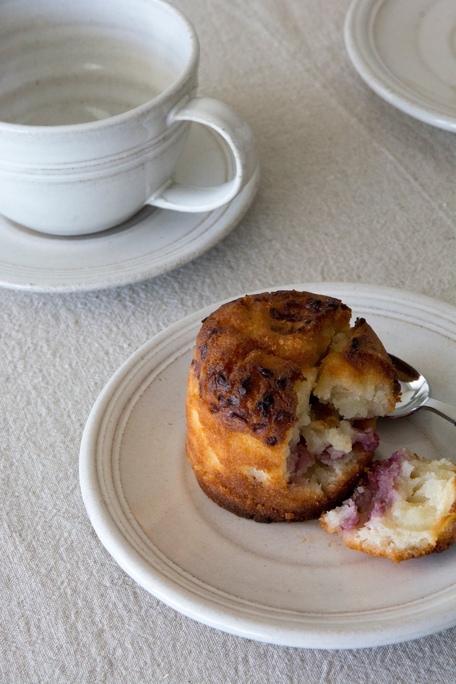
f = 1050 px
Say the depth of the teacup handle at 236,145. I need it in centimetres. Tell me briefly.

The z-distance from the camera to the teacup handle at 236,145 is 43.7 centimetres.

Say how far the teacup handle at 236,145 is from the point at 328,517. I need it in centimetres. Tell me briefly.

The distance of the teacup handle at 236,145 from the point at 328,517 is about 16.6 centimetres.

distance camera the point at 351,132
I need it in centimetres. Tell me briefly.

Looking through the camera, the point at 351,132 is about 54.4 centimetres away.

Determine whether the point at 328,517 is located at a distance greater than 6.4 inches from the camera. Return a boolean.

true

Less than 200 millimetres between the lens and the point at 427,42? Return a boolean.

false

